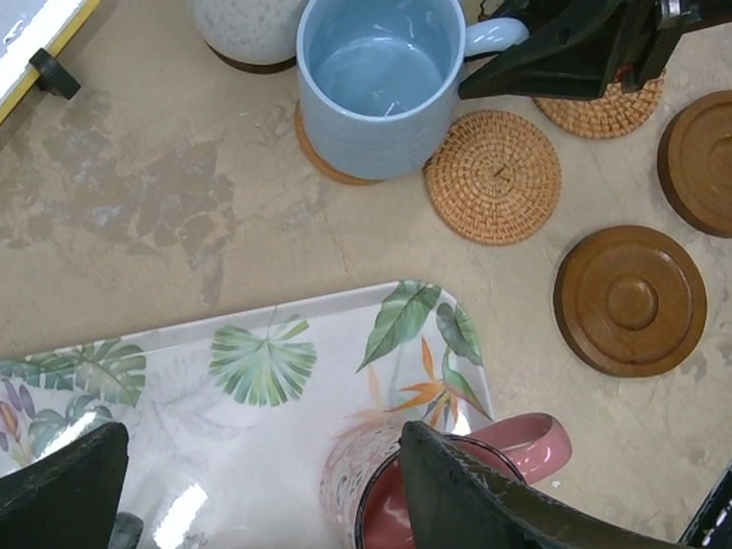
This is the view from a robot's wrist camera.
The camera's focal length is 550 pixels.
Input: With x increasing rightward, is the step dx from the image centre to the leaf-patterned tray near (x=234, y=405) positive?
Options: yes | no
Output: no
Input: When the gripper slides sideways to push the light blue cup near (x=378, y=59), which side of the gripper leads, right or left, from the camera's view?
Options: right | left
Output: right
